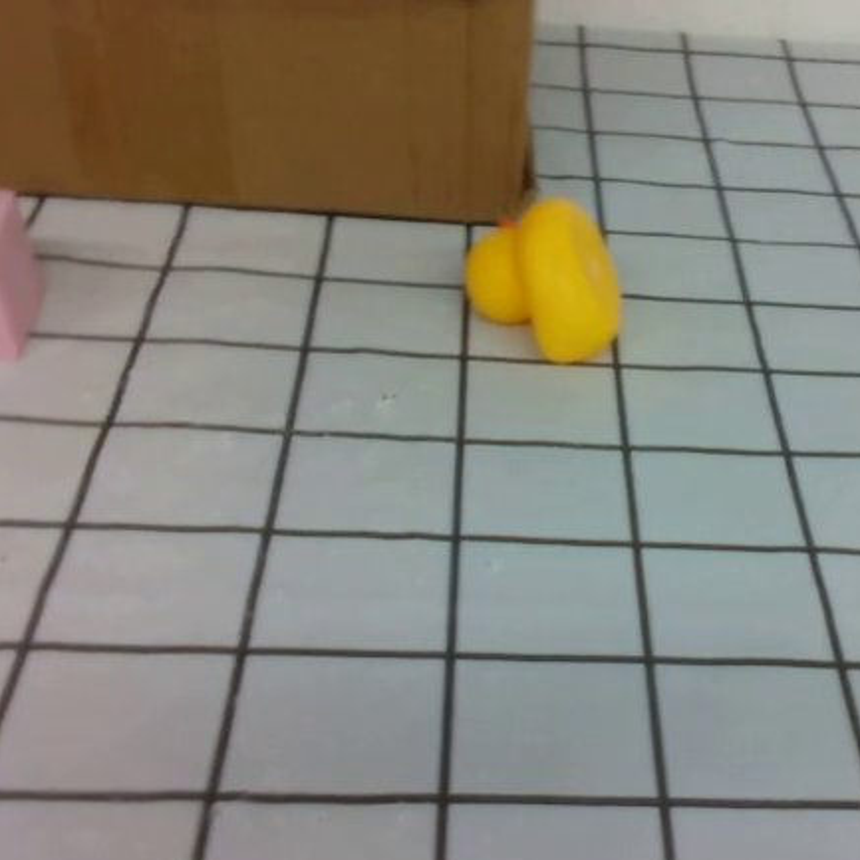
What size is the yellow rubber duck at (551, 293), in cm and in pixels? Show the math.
Real span ≈ 4.8 cm
Opposite edges: (509, 223), (590, 357)
Span in pixels = √((590 - 509)² + (357 - 223)²) = 157 px
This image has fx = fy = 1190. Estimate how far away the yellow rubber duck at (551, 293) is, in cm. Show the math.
Depth = focal length · real span / span in pixels = 1190 · 4.8 / 157 = 36.4 cm
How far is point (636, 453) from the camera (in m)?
0.34
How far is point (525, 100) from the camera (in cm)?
39.4
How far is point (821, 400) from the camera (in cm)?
37.0
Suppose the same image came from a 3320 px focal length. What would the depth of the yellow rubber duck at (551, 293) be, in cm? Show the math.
Depth = focal length · real span / span in pixels = 3320 · 4.8 / 157 = 101.5 cm
